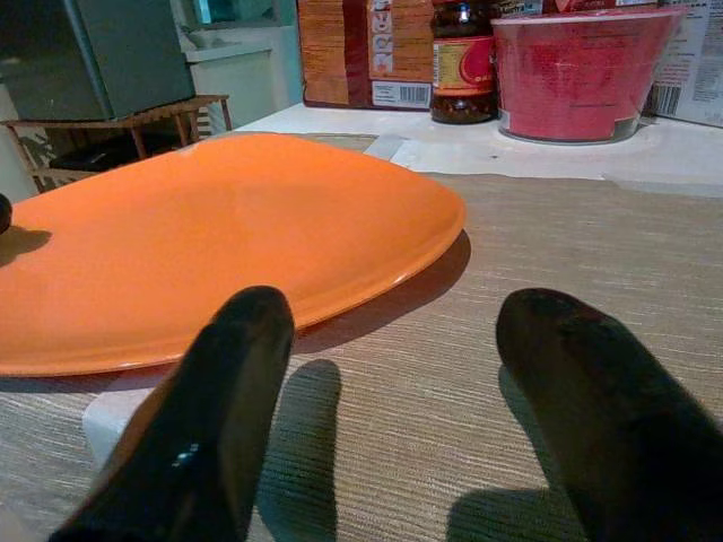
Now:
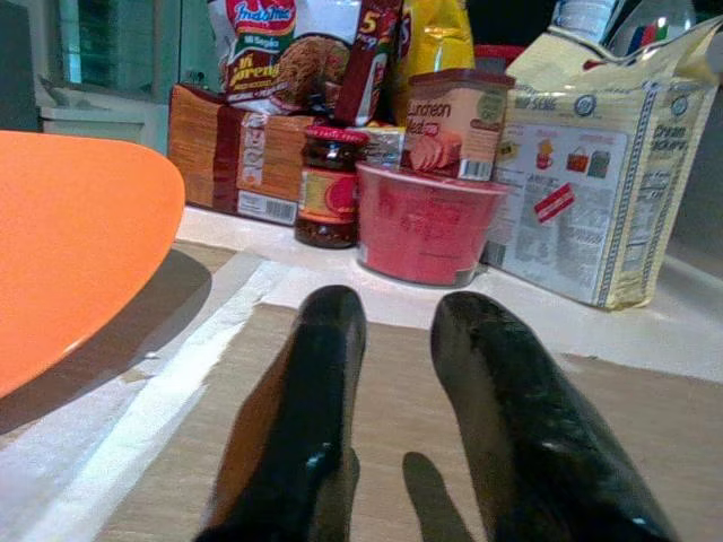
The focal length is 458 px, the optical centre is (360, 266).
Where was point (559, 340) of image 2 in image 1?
out of view
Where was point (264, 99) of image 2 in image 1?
out of view
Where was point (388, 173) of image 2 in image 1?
[527, 20]
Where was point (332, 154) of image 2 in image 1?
[464, 16]
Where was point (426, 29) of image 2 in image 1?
out of view
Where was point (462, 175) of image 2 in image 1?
[620, 3]
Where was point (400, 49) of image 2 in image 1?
out of view
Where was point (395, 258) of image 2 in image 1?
[542, 116]
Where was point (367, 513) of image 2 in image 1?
hidden
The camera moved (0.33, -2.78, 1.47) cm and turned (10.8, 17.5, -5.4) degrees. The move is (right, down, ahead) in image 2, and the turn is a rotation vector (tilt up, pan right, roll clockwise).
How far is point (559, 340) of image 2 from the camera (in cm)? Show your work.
Same point in image 1: out of view, so can't triangulate
Depth by eye ≈ 29.7 cm
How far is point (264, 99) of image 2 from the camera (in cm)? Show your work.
Same point in image 1: out of view, so can't triangulate
Depth by eye ≈ 46.1 cm
